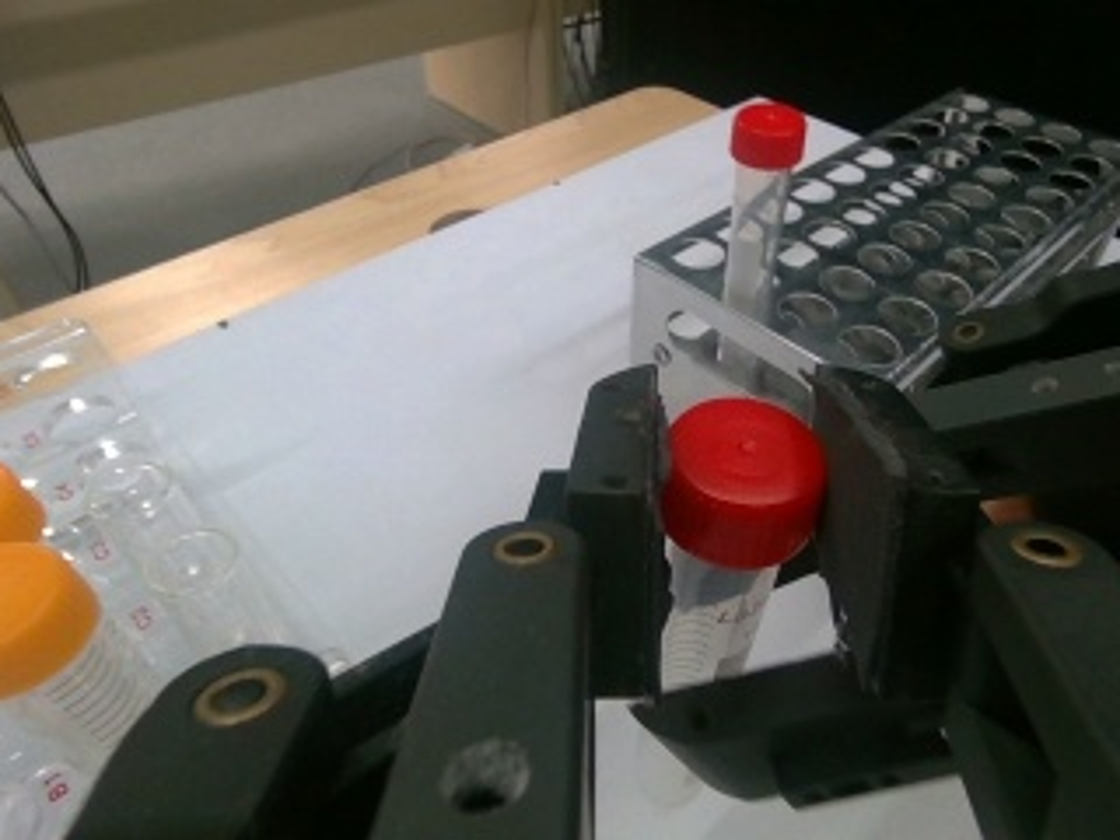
Operator: Any idea how far the orange-capped tube at pixel 15,638 is from the red cap at pixel 743,488? Tell me briefly.
Robot: They're about 0.10 m apart.
Operator: The red cap at pixel 743,488 width? Tell me briefly.
Robot: My estimate is 0.02 m.
